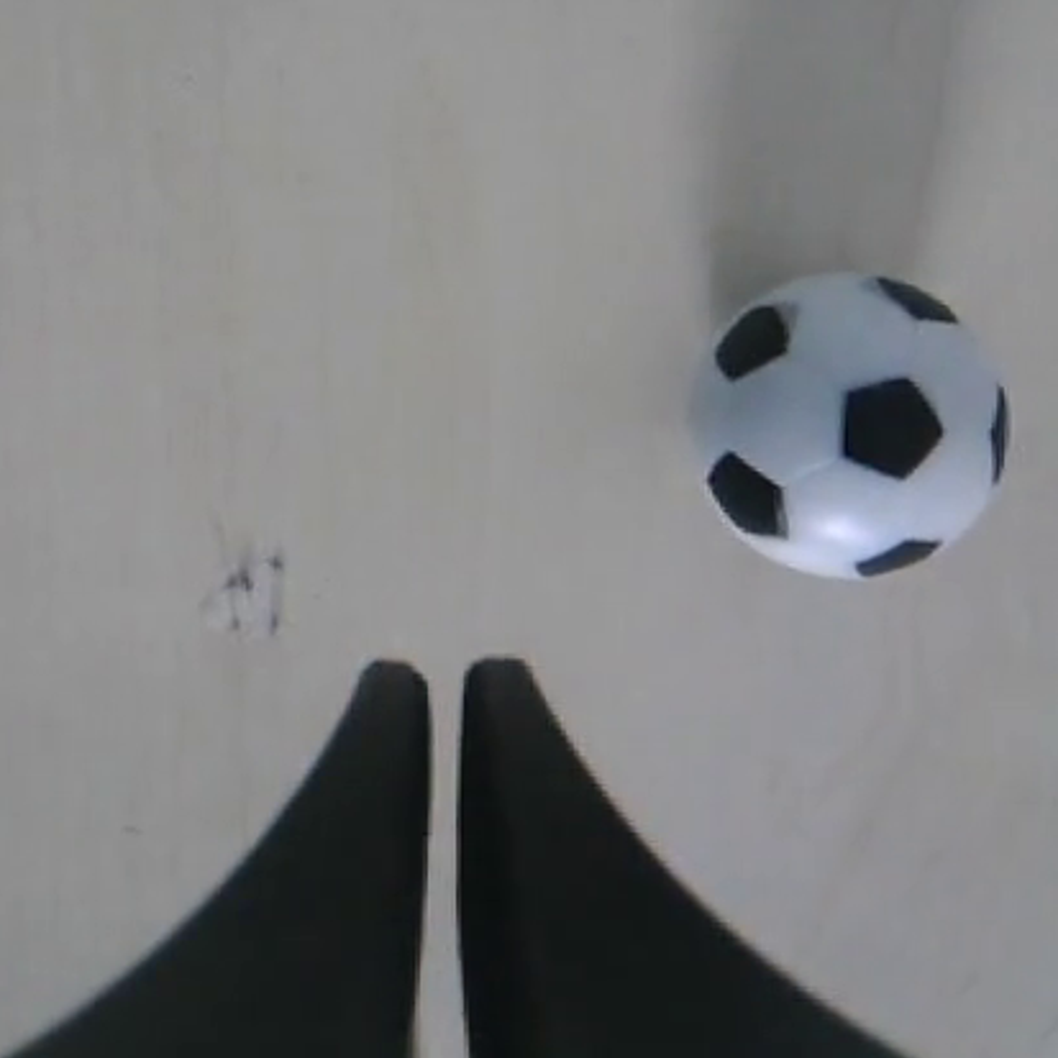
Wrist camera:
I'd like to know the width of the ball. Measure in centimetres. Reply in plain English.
In reality, the ball is 3.3cm wide.
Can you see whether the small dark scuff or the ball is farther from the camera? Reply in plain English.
For the small dark scuff versus the ball, the deeper object is the small dark scuff.
